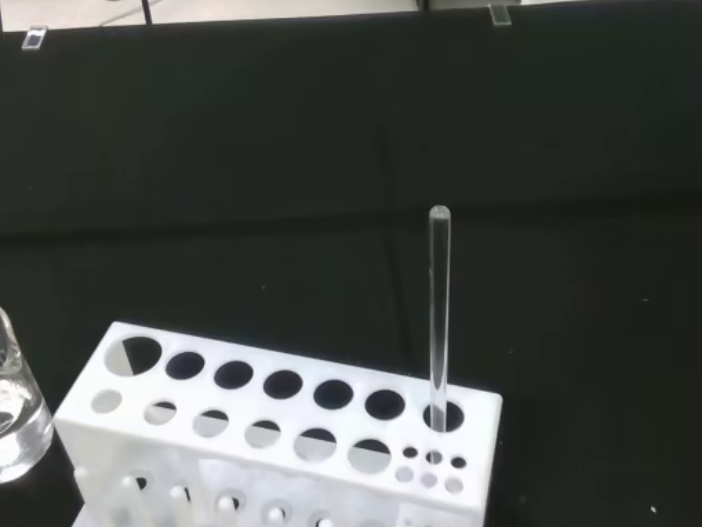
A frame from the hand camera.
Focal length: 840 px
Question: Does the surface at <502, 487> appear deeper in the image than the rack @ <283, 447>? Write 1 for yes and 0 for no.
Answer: 1

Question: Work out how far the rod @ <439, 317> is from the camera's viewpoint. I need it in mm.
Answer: approximately 357 millimeters

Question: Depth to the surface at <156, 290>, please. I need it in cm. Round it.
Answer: approximately 63 centimeters

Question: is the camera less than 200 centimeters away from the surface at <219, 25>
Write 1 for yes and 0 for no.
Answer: 1

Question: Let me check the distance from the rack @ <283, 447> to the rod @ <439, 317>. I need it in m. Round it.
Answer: approximately 0.12 meters

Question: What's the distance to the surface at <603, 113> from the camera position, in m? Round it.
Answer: approximately 0.79 meters

